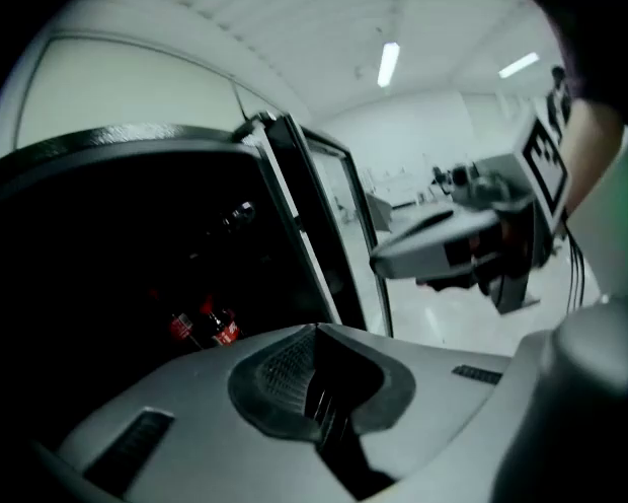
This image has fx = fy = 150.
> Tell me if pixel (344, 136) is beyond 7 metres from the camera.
no
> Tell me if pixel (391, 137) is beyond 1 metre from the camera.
yes
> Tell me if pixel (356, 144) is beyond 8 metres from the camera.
no
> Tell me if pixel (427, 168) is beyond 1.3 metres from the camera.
yes
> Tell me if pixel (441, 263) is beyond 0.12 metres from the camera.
no
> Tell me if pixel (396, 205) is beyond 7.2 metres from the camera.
no
